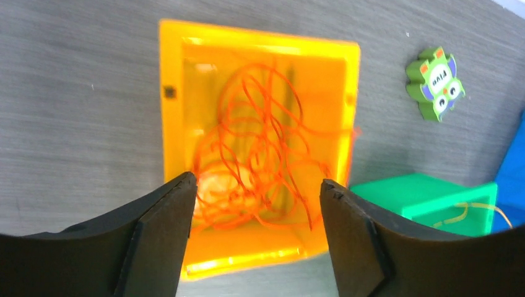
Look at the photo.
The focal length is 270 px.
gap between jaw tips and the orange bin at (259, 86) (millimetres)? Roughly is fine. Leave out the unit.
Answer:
106
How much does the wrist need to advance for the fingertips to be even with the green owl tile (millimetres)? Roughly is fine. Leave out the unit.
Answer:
147
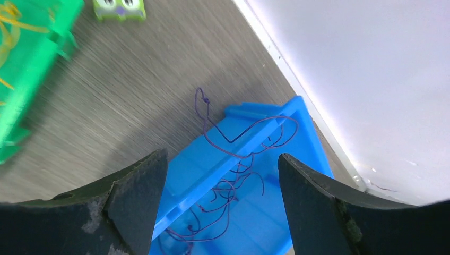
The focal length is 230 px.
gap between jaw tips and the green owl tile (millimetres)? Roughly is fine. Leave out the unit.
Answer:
190
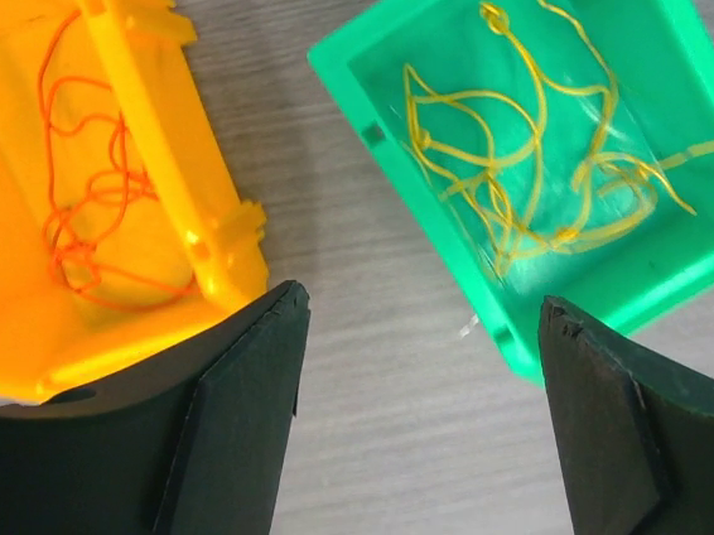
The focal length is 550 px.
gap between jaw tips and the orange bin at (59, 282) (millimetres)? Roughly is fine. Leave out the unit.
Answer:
218
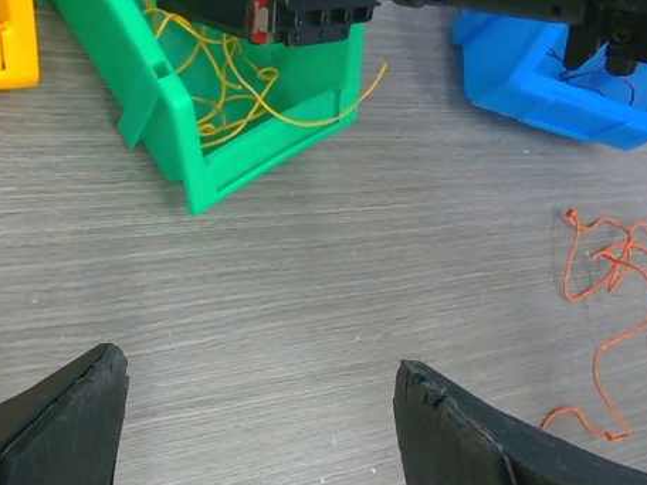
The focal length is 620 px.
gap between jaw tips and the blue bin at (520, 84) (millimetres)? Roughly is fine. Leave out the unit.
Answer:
324
